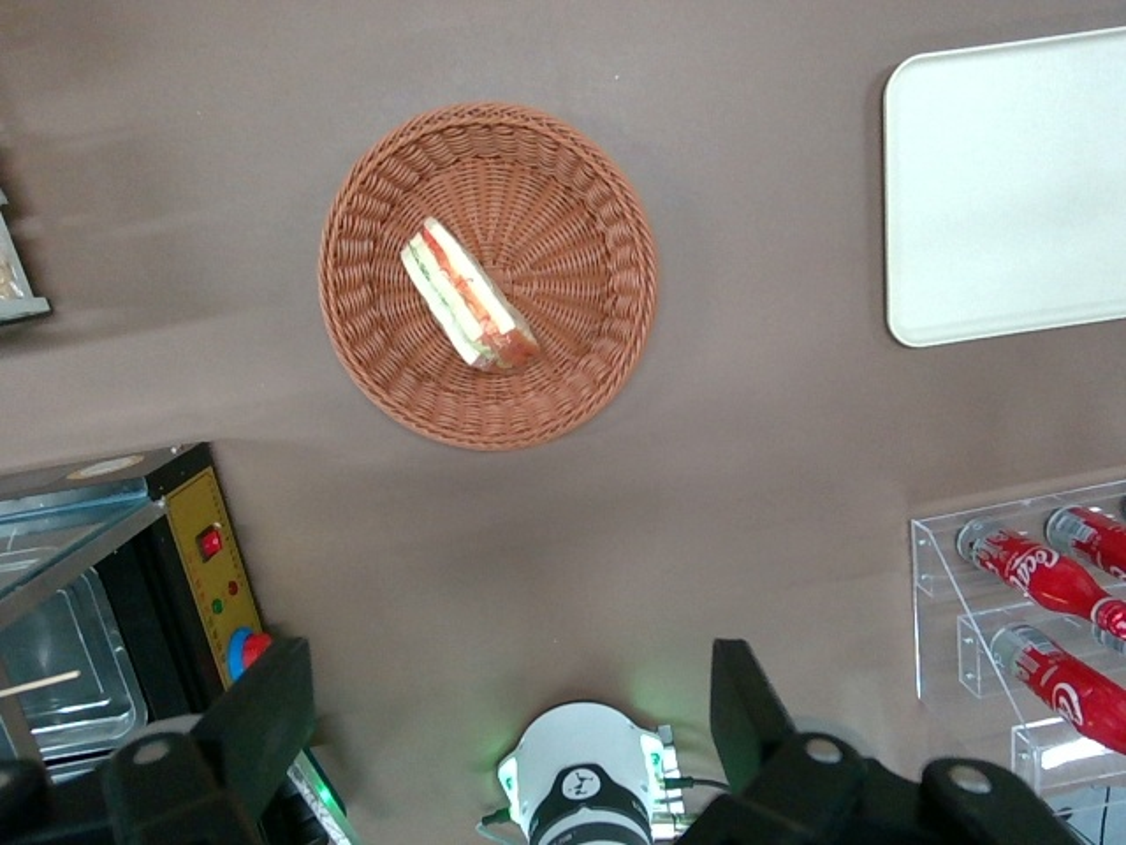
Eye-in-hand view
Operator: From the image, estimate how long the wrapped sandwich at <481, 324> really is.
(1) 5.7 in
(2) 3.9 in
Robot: (1)
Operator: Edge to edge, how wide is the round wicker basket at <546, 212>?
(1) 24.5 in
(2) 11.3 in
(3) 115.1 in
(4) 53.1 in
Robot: (2)
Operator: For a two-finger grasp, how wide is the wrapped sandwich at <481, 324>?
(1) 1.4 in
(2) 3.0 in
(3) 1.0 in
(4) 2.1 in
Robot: (4)
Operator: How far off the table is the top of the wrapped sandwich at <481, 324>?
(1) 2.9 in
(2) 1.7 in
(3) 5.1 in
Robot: (3)
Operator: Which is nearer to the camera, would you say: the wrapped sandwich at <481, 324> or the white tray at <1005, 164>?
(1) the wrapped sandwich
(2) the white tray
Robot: (1)
